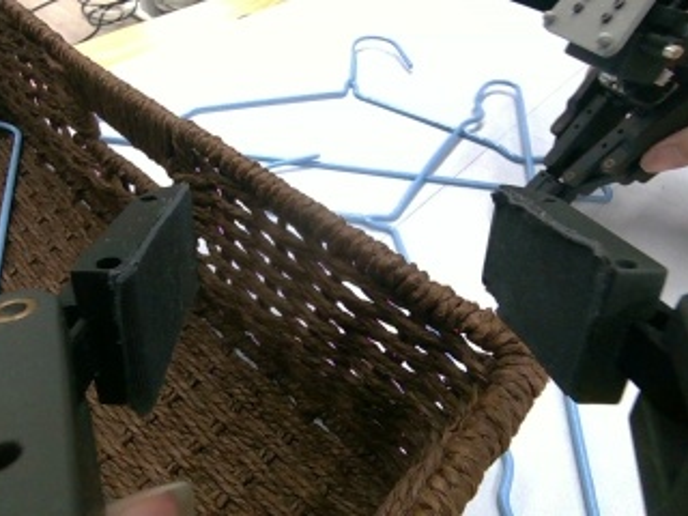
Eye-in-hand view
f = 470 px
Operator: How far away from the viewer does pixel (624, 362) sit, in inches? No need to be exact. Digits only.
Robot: 3
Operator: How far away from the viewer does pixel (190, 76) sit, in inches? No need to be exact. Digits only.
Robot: 16
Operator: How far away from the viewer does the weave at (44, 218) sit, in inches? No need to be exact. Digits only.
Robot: 11
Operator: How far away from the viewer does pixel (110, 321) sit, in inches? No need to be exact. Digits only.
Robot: 3
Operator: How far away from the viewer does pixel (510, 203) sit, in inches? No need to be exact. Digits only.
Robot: 4
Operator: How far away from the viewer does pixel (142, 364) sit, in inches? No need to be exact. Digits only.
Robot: 3
